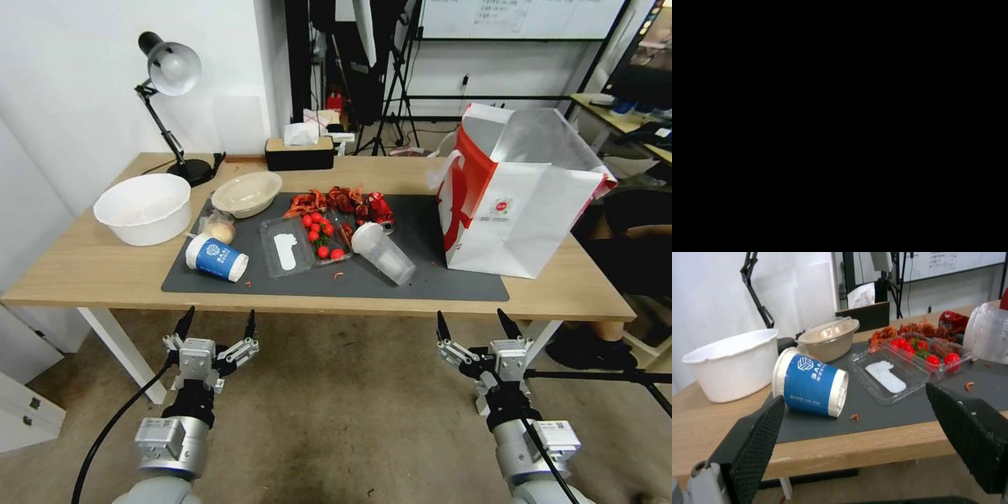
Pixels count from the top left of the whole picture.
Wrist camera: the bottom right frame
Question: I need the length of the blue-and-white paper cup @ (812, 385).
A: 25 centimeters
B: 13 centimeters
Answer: B

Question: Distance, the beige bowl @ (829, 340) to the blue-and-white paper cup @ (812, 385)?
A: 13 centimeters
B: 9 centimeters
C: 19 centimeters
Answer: C

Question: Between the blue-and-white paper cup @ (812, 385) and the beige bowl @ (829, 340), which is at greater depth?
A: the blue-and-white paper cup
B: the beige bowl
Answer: B

